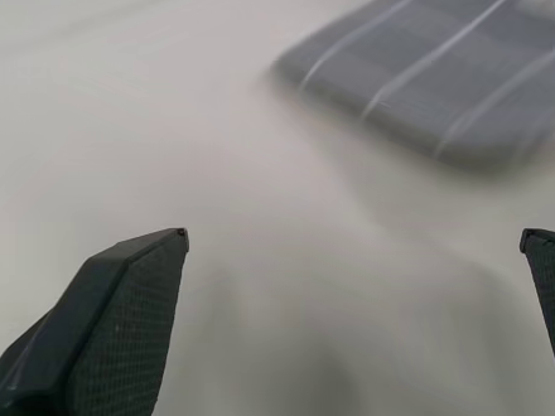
Question: From where this photo was taken, how far away is the spot at pixel <305, 309>? Report lengths in inches. Answer in JSON.
Answer: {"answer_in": 5.1}

Question: I need the actual distance from the spot at pixel <535, 44> to the spot at pixel <175, 245>, not the on-screen one. Report lengths in inches. Answer in JSON.
Answer: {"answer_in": 7.4}

Question: Length of the straight line joining the spot at pixel <377, 254> and the spot at pixel <305, 309>? Report lengths in inches. Answer in JSON.
Answer: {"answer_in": 1.1}

Question: Please verify whether the lens is less than 6 inches from the spot at pixel <370, 59>. Answer in JSON.
Answer: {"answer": false}

Question: Compare the depth of the spot at pixel <377, 254> and the spot at pixel <338, 363>. Which is farther? Answer in JSON.
Answer: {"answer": "spot at pixel <377, 254>"}

Question: Is the spot at pixel <537, 75> nearer than 5 inches to the camera or not? Answer in JSON.
Answer: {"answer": false}

